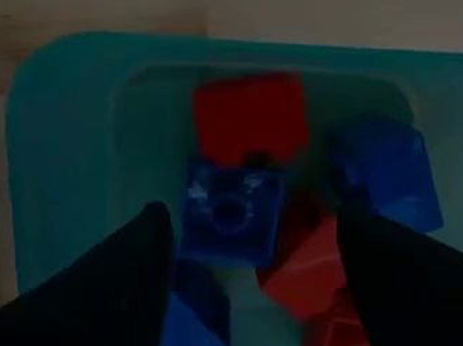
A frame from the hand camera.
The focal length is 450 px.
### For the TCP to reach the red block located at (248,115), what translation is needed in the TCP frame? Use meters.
Move the gripper 0.001 m left, 0.018 m up and 0.029 m forward.

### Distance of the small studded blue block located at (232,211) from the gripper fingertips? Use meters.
approx 0.033 m

